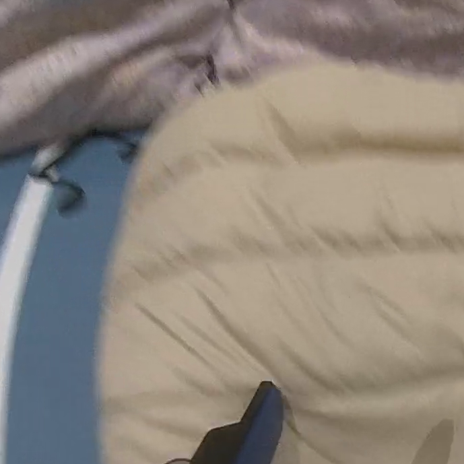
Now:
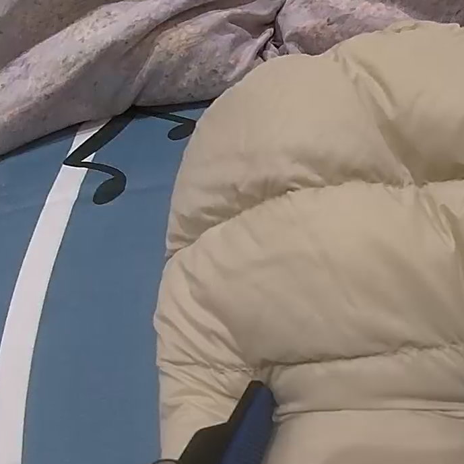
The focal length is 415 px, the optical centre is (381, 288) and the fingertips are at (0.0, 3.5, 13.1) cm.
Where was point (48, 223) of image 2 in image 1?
[18, 231]
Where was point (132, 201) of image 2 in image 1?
[90, 214]
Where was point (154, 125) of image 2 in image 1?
[105, 146]
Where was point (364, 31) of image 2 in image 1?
[282, 70]
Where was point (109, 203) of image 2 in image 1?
[71, 215]
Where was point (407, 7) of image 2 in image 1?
[320, 47]
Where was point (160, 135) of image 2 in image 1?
[111, 155]
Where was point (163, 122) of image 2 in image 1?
[113, 145]
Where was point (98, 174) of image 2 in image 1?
[60, 189]
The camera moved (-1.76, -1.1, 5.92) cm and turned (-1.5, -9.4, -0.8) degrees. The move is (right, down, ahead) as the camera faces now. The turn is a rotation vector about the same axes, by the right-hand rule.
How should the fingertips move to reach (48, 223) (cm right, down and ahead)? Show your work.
Match in image 1: (18, 231)
Lens distortion: too large to triangulate
Estimated depth ≈ 19.9 cm
Right of the camera ≈ -21.2 cm
Down from the camera ≈ -4.1 cm
Offset = (right, down, depth) - fingertips = (-21.2, -4.1, 19.9) - (0.0, 3.5, 13.1) = (-21.2, -7.6, 6.8) cm
Would the fingertips close on that exact spot? no
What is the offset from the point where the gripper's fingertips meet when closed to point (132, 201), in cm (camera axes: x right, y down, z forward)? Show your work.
Match in image 1: (90, 214)
Lens distortion: too large to triangulate
Estimated depth ≈ 21.8 cm
Right of the camera ≈ -15.3 cm
Down from the camera ≈ -5.4 cm
Offset = (right, down, depth) - fingertips = (-15.3, -5.4, 21.8) - (0.0, 3.5, 13.1) = (-15.3, -8.9, 8.7) cm
Would the fingertips close on that exact spot? no
